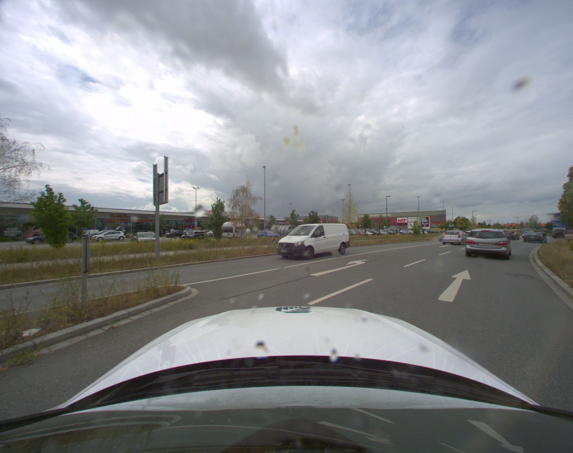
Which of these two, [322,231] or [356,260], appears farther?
[322,231]

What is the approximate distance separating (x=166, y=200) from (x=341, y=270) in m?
8.12

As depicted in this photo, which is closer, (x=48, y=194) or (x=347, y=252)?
(x=347, y=252)

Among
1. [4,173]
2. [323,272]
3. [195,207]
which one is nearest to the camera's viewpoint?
[323,272]

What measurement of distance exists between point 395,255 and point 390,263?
2962 mm

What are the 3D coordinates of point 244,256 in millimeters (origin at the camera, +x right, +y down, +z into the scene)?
(-2488, 1672, 11546)

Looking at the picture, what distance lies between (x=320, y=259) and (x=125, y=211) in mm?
55599

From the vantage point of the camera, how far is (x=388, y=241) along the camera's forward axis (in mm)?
25515

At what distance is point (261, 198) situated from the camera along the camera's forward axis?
21490mm

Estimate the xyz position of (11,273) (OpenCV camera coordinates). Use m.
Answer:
(-9.12, 1.56, 7.00)

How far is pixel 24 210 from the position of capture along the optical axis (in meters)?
40.1

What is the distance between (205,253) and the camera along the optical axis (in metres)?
11.3

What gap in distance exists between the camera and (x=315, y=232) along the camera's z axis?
1163 centimetres

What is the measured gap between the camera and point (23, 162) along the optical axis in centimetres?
1132

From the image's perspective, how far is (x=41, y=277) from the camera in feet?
22.4

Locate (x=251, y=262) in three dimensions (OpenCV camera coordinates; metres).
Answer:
(-1.79, 1.69, 9.76)

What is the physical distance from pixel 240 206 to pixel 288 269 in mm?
14231

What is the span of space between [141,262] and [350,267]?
354 inches

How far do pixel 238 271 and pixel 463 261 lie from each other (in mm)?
10149

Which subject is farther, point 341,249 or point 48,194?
point 48,194

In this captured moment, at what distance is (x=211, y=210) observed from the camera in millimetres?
24817

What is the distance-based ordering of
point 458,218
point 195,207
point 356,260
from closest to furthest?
point 356,260 → point 195,207 → point 458,218

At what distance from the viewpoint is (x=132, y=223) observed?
59421 millimetres
